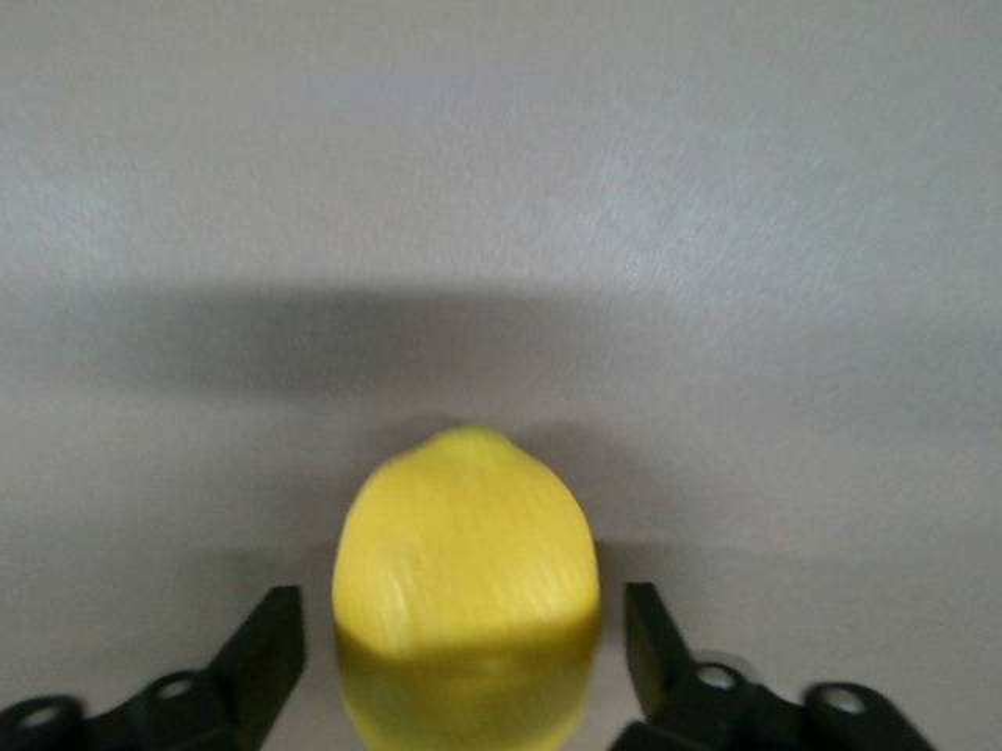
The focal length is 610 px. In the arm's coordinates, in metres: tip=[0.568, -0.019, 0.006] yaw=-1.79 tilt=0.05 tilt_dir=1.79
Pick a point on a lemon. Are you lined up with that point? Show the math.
Lemon: at (464, 595)
Where the gripper would land: (465, 598)
Error right in the picture ≈ 0.005 m
Error up in the picture ≈ 0.026 m
Picture right, in the arm's axes = (cos(yaw), sin(yaw)) = (cos(-1.79), sin(-1.79)) = (-0.217, -0.976)
Picture up, in the arm's axes = (-sin(yaw), cos(yaw)) = (0.976, -0.217)
Move = error right × picture right + error up × picture up = 0.005 × (-0.217, -0.976) + 0.026 × (0.976, -0.217) = (0.024, -0.011) m
Target = tip + move = (0.568, -0.019) + (0.024, -0.011) = (0.592, -0.030) m
Distance to move = √(0.024² + (-0.011)²) = 0.026 m
Lined up (within 0.02 m)? 0.026 ≥ 0.02, so no
